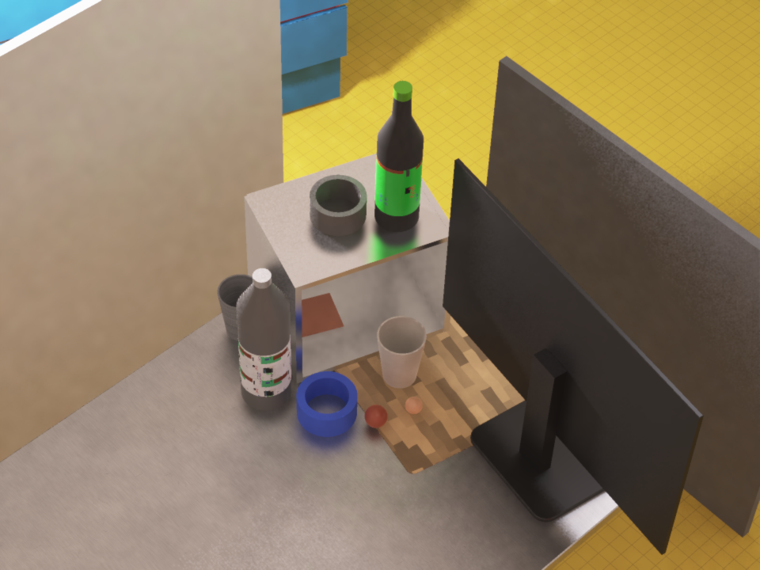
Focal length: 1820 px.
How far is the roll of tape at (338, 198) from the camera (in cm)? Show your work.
True span ~ 10.7 cm
Edge pixels: (338, 175), (338, 235)
Span in the image = 235 - 175 = 60 px
Distance from the camera = focal length * true span / span in the image = 1820 * 10.7 / 60 = 324.6 cm
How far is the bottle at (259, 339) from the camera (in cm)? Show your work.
True span ~ 8.5 cm
Edge pixels: (238, 340), (289, 338)
Span in the image = sqrt((289 - 238)**2 + (340 - 338)**2) = 51 px
Distance from the camera = focal length * true span / span in the image = 1820 * 8.5 / 51 = 303.3 cm
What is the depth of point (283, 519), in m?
3.01
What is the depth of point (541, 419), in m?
2.96
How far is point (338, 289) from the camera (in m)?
3.31
